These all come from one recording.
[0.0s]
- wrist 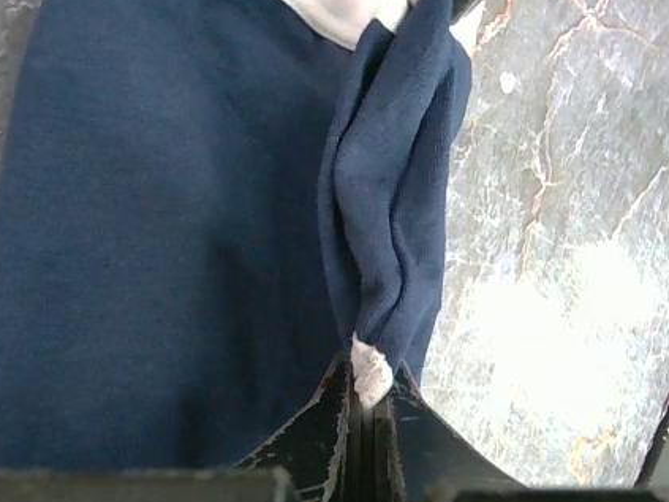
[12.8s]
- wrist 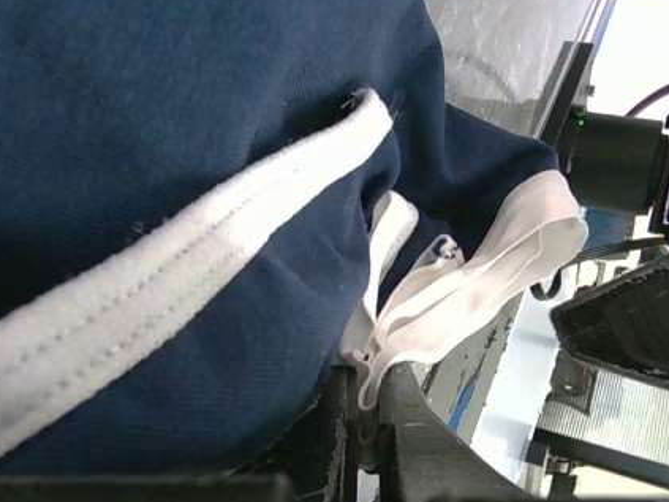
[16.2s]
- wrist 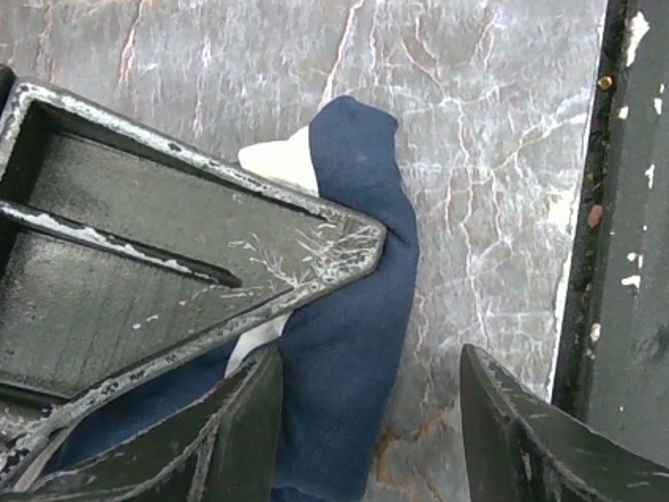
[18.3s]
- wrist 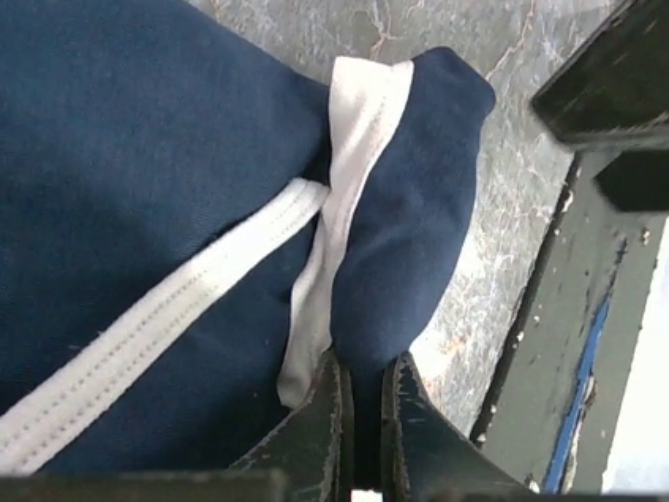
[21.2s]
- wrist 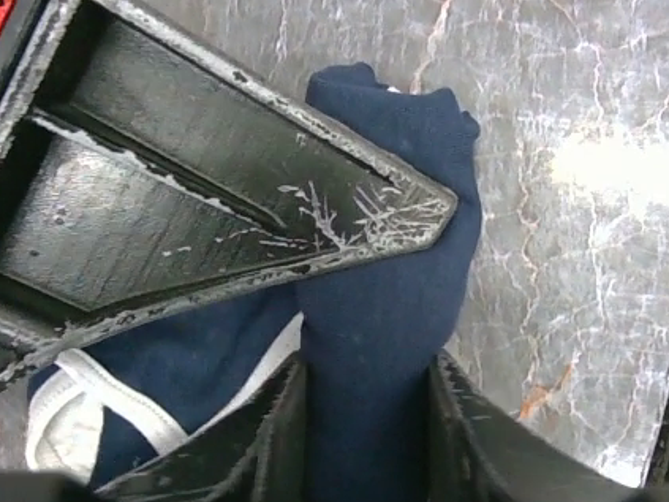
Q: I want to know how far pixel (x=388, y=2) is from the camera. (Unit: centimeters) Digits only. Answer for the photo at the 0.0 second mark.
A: 12.1
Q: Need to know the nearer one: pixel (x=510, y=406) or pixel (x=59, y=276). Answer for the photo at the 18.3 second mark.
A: pixel (x=59, y=276)
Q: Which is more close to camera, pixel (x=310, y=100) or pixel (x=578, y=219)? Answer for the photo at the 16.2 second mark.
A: pixel (x=578, y=219)
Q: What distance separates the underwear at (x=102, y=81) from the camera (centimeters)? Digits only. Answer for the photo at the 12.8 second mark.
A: 7.3
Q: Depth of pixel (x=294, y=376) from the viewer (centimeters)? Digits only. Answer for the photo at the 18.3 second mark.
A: 13.9
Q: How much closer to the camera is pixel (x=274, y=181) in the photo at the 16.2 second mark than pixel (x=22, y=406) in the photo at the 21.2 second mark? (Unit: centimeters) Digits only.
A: 5.3
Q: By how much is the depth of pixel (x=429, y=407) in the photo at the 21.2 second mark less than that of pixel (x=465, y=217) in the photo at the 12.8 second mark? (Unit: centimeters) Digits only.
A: 3.6
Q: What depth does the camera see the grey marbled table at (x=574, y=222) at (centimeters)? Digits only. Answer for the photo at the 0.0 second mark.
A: 21.8
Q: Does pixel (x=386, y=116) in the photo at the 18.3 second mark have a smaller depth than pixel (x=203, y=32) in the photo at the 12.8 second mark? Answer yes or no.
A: no
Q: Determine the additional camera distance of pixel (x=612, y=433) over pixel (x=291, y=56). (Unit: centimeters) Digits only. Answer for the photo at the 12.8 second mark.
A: 356.9
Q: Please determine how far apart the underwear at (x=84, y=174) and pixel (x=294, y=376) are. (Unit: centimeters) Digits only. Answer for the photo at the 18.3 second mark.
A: 6.1
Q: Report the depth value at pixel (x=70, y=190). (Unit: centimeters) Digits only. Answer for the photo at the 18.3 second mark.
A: 10.7
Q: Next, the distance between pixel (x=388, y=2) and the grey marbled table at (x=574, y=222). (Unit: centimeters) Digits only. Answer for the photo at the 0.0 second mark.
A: 12.8
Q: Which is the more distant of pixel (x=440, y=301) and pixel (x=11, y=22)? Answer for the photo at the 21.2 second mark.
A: pixel (x=440, y=301)
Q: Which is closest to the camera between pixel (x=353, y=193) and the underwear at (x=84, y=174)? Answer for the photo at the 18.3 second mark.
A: underwear at (x=84, y=174)
